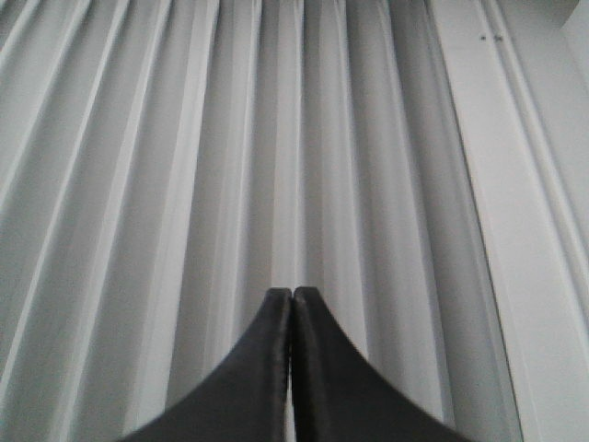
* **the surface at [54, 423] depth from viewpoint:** 31.7 inches.
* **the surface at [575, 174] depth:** 40.7 inches.
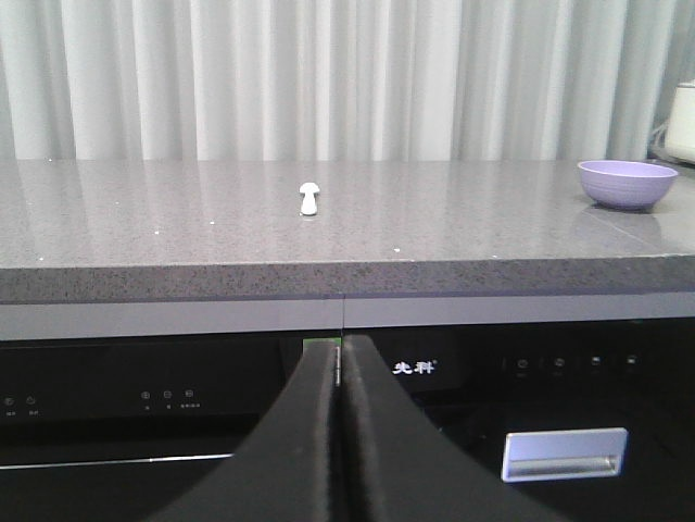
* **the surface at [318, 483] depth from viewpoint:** 2.6 inches.
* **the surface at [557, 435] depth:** 27.6 inches.
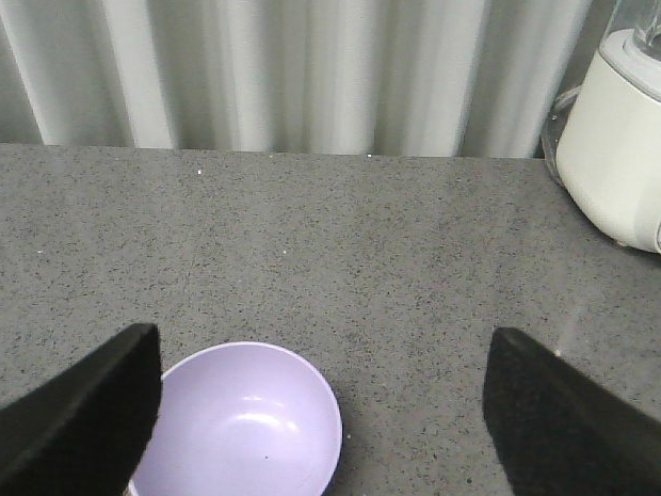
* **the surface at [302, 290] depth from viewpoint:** 20.1 inches.
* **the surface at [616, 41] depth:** 21.3 inches.
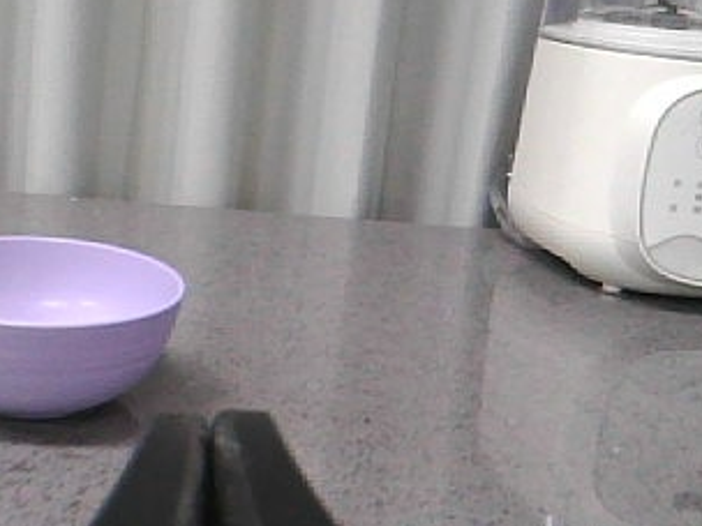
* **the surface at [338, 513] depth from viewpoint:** 18.1 inches.
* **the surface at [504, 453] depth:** 21.1 inches.
